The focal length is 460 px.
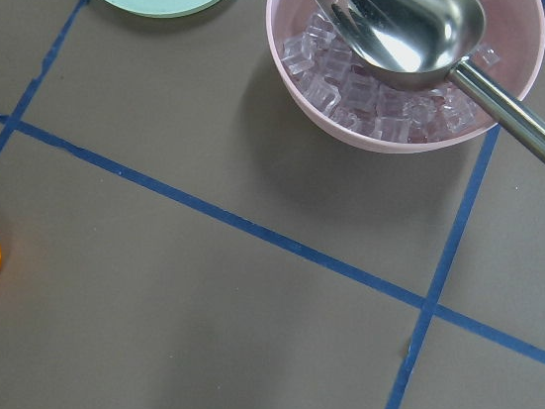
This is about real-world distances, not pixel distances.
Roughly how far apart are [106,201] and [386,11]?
0.910 feet

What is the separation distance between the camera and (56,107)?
1.363 feet

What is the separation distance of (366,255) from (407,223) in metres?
0.04

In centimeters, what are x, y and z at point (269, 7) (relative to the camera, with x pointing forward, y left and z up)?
(32.5, 0.2, 14.2)

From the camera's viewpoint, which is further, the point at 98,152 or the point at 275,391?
the point at 98,152

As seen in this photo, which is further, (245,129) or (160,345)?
(245,129)

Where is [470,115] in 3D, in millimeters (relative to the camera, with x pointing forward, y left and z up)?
(346, -150, 68)

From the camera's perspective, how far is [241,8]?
0.43 m

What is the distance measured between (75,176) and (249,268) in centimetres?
17.5

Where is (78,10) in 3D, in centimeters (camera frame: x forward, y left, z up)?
(43.2, 18.6, 18.6)

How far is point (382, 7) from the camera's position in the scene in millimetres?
340

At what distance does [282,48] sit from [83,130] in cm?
19.5

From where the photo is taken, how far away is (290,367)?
37.4cm

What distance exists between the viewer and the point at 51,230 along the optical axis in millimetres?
396

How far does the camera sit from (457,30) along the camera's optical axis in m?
0.32

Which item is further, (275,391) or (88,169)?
(88,169)

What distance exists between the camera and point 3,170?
40.6cm

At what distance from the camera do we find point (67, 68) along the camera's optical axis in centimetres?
42.2

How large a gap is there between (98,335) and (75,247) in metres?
0.08

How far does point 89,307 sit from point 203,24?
10.78 inches

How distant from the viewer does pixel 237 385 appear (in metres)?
0.37
